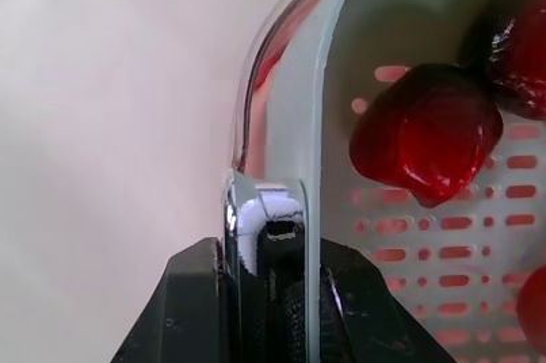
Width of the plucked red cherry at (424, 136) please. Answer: Something like 3.1 centimetres.
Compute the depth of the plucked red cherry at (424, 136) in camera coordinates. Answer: Approximately 12.8 centimetres.
